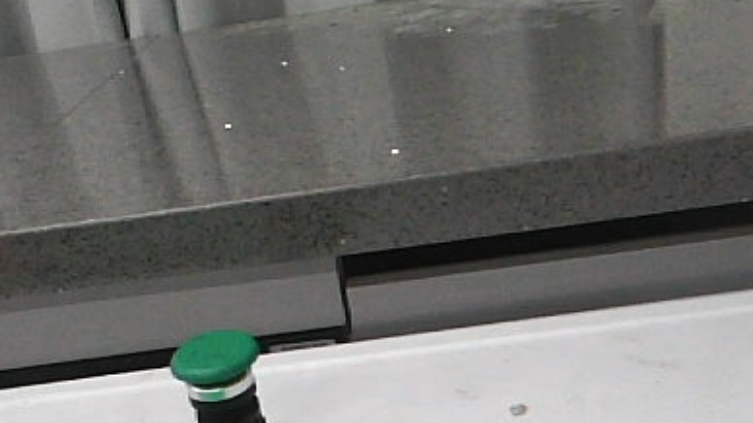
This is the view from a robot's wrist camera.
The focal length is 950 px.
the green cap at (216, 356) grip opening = 0.04 m
